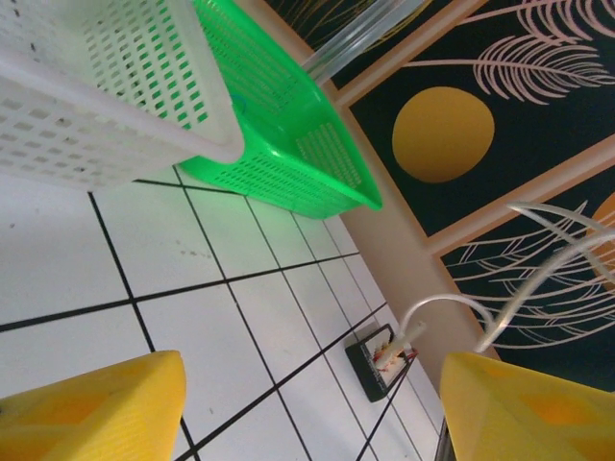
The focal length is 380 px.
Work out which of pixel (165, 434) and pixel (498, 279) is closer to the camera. pixel (165, 434)
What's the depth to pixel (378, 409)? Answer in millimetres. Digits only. 442
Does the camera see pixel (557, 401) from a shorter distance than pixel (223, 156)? Yes.
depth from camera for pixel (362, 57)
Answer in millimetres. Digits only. 762
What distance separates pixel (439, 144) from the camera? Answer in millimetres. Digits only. 703
